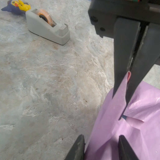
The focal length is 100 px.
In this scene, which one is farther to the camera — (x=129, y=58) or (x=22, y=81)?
(x=22, y=81)

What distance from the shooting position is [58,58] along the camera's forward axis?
12.57 inches

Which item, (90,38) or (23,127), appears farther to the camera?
(90,38)

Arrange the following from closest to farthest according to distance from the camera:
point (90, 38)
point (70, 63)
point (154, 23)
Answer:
point (154, 23)
point (70, 63)
point (90, 38)

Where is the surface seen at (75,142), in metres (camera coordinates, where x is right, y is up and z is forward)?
(-0.002, -0.046, 0.085)

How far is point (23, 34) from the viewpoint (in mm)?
352

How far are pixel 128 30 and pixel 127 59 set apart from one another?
0.071ft

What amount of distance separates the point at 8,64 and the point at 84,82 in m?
0.182

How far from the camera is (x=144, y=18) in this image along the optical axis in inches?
2.87

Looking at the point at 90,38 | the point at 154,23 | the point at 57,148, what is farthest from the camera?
the point at 90,38

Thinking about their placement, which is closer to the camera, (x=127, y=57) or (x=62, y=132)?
(x=127, y=57)

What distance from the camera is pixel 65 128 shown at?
22.1 centimetres

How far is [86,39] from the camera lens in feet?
1.254

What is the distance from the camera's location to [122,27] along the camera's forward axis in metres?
0.079

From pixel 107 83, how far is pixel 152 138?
0.207 meters

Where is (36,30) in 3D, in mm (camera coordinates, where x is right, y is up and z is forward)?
(-123, 138, 348)

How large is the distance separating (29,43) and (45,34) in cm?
5.1

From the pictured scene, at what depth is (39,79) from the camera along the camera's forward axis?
27.8cm

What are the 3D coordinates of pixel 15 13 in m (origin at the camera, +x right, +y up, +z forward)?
(-0.200, 0.201, 0.390)

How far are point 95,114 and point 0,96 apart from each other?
0.196 meters

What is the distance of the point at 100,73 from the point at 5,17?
1.110 feet

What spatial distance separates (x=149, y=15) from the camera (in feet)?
0.235

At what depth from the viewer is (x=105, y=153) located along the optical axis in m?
0.079
